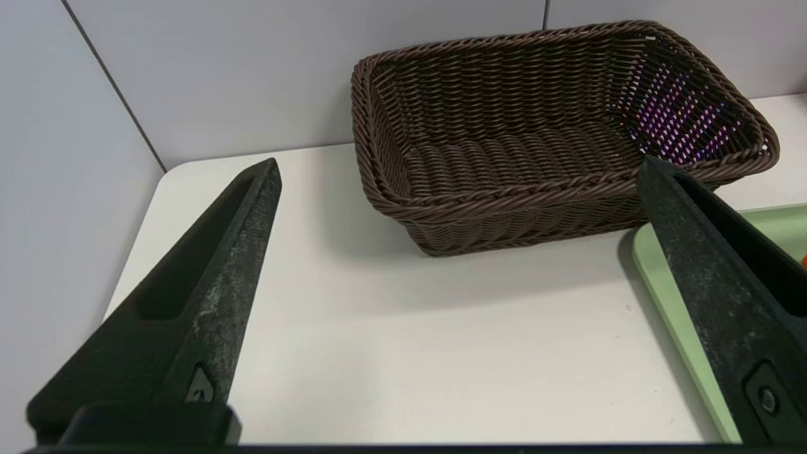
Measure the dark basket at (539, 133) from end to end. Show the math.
Physical size ~ 29.7 cm
Edges: (357, 159), (755, 109)
Apparent size = sqrt((755 - 357)**2 + (159 - 109)**2) = 401 px
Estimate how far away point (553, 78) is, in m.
0.465
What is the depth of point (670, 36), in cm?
42.8
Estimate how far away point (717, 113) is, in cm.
37.8
